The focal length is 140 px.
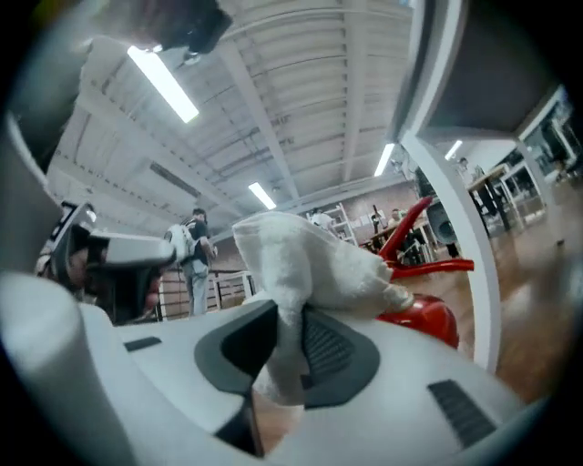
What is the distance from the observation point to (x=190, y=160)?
218.4 cm

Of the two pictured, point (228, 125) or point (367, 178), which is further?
point (367, 178)

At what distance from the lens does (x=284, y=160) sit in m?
2.547

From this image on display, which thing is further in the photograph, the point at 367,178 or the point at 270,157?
the point at 367,178

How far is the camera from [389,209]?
143.68 inches

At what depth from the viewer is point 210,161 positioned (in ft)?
7.856

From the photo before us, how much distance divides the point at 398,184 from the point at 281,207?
153.68 inches

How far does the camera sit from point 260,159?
2.745 metres

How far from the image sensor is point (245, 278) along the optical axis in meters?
2.381

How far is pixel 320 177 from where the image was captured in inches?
150.06

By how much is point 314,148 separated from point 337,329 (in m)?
3.347

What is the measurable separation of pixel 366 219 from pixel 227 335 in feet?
14.232

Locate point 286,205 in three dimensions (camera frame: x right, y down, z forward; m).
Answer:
(-0.174, -0.805, 4.055)

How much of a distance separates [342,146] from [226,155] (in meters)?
2.576

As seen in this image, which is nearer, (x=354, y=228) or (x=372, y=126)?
(x=372, y=126)

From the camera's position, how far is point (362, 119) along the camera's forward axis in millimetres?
2184

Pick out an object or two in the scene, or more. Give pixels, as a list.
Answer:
- red extinguisher (428,317)
- cloth (310,265)

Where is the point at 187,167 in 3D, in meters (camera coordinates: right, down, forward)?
(-2.128, -1.324, 2.249)
